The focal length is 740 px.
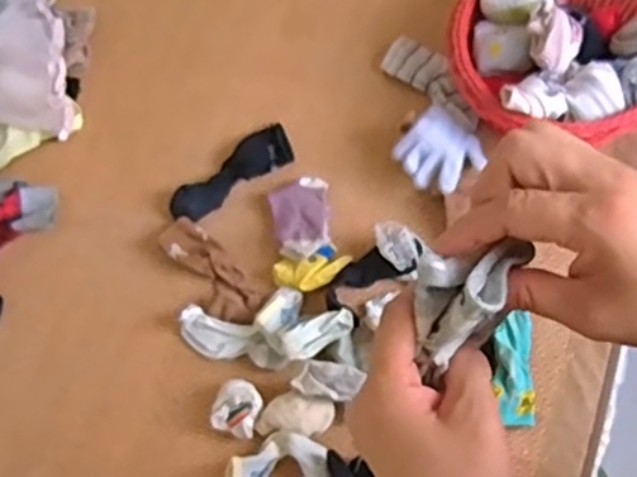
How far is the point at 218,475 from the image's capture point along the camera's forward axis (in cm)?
87.7

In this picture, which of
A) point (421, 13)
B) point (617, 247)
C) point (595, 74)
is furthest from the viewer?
point (421, 13)

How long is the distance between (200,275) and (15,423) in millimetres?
300

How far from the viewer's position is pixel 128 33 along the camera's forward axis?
43.66 inches

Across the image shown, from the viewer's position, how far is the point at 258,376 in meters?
0.90

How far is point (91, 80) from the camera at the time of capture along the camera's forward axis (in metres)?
1.08

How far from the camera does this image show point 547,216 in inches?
11.96

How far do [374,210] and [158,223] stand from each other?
0.932 ft

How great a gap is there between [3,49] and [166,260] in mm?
377

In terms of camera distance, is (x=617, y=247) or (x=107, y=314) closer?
(x=617, y=247)

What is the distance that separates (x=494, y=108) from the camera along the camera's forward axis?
88.9 cm

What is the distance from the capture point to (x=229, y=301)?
3.055 ft

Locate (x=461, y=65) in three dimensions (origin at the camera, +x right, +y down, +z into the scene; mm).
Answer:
(176, -210, 916)

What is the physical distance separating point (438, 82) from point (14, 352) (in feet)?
2.17

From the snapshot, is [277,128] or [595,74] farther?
[277,128]

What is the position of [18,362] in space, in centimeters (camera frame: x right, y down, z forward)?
(-38.8, 16.3, 98.2)

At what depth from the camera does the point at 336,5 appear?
1.09 m

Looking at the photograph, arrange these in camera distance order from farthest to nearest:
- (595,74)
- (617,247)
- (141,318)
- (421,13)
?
(421,13)
(141,318)
(595,74)
(617,247)

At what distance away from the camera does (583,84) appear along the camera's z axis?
0.86 metres

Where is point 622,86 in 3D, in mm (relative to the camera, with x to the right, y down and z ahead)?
(354, -175, 858)

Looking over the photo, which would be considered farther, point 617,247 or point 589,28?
point 589,28

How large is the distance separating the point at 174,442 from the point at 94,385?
0.459 feet

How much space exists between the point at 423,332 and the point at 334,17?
82.7 centimetres
